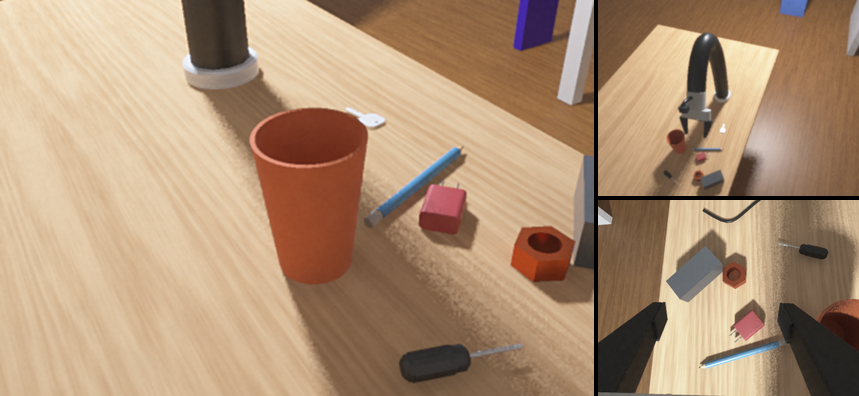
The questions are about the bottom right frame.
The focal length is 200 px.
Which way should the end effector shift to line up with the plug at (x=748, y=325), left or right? right
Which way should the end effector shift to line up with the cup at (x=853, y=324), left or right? right
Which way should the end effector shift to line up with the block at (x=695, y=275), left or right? left
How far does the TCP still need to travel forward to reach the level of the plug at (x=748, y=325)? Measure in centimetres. 14.9
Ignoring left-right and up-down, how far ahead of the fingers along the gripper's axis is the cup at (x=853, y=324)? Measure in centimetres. 11.4
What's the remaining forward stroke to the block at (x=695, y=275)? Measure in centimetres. 19.4
